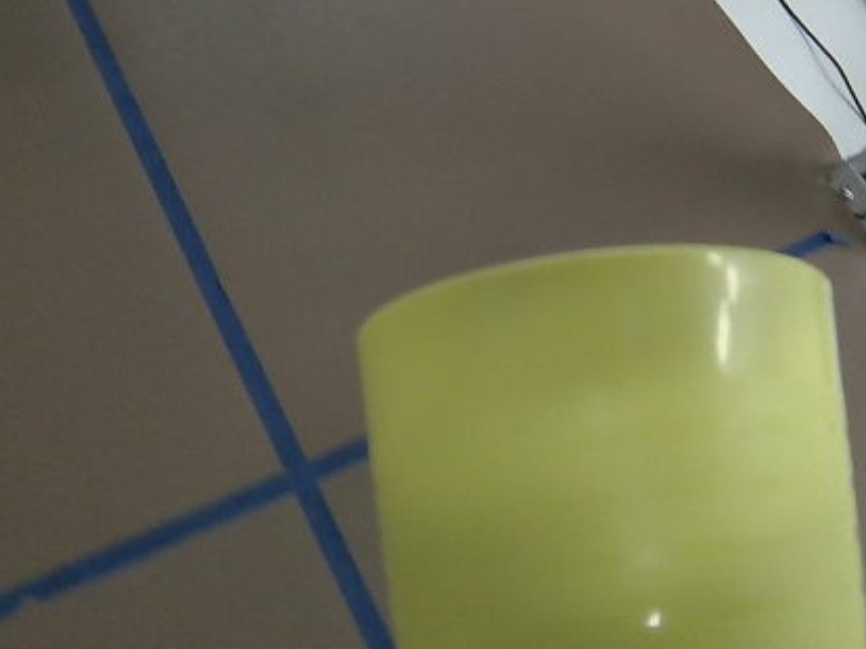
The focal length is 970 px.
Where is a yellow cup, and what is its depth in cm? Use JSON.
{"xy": [607, 432], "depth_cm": 11.4}
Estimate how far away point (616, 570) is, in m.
0.112
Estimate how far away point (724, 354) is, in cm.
11.9
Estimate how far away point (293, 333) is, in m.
0.429
